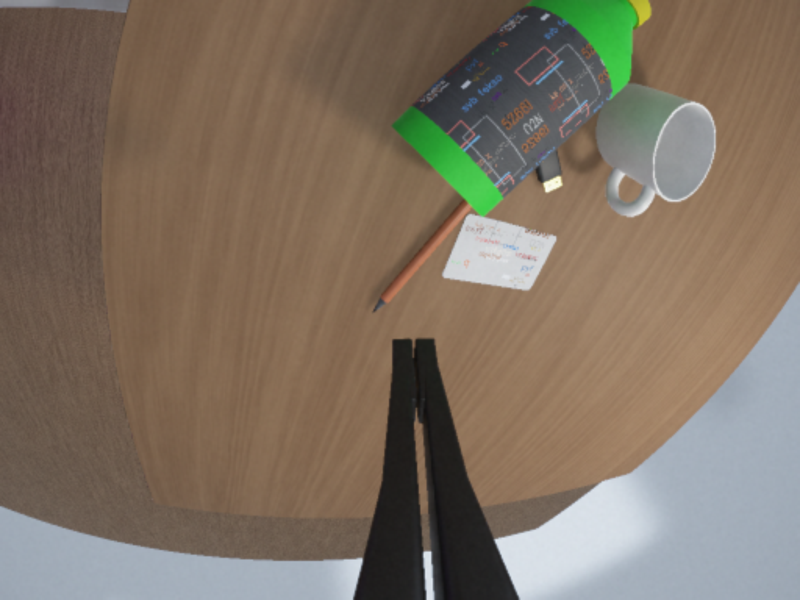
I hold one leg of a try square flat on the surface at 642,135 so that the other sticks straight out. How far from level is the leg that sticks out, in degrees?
0

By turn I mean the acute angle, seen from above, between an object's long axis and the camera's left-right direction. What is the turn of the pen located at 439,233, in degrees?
51

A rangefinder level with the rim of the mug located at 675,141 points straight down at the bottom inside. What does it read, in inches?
2.1

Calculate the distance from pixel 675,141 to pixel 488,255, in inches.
7.3

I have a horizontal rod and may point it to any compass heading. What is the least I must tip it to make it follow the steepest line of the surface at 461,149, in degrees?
25

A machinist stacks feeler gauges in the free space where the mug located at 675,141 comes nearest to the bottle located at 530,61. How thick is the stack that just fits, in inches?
1.3

